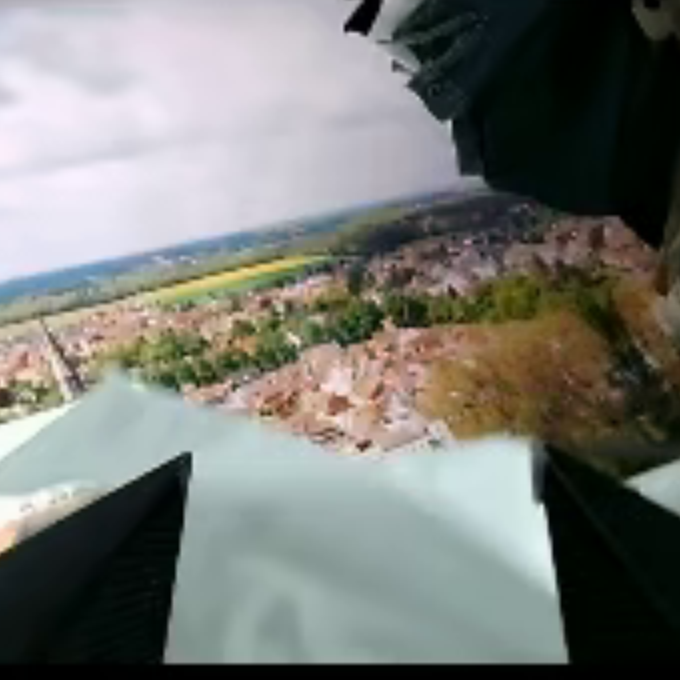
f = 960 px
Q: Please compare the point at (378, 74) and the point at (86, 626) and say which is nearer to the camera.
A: the point at (86, 626)
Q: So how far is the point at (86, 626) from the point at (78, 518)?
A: 24 mm
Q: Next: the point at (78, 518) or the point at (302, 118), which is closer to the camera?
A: the point at (78, 518)
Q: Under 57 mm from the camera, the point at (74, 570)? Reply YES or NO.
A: NO
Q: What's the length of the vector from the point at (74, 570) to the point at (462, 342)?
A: 818 mm
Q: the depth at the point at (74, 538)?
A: 122 mm
